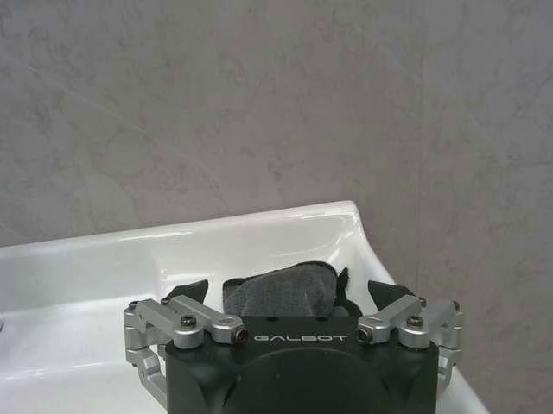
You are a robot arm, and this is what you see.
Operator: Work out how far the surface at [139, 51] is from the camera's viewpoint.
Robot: about 27.5 centimetres
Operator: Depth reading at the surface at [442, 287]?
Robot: about 38.0 centimetres
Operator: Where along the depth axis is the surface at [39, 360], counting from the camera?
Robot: about 26.5 centimetres
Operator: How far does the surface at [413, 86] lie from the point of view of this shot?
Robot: about 30.1 centimetres
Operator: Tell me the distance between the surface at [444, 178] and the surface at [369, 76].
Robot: about 14.3 centimetres
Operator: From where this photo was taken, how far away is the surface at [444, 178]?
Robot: about 33.0 centimetres
